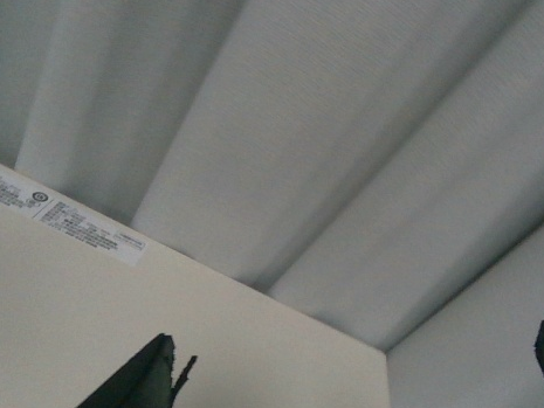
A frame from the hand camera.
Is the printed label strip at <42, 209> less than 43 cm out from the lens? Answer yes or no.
Yes
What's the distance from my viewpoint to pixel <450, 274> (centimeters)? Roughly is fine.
29 cm
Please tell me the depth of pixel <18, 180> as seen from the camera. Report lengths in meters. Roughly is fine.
0.29 m
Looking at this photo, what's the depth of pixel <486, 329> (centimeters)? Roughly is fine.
28 cm
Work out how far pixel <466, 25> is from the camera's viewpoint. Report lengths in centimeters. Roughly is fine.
21 cm
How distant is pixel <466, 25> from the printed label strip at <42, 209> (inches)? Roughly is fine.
10 in
